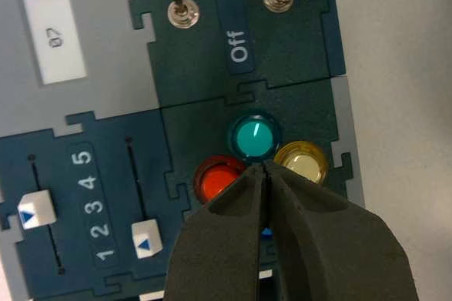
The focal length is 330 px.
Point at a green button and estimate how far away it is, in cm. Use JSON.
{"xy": [255, 137], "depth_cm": 18.5}
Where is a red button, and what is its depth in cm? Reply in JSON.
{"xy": [221, 169], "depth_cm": 18.7}
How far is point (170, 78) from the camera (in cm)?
18.6
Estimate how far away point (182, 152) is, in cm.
19.1
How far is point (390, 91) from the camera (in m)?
0.281
